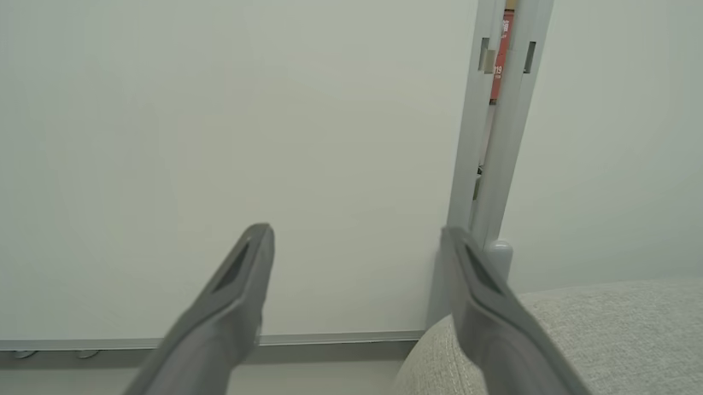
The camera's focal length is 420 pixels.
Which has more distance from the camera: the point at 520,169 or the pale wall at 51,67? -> the point at 520,169
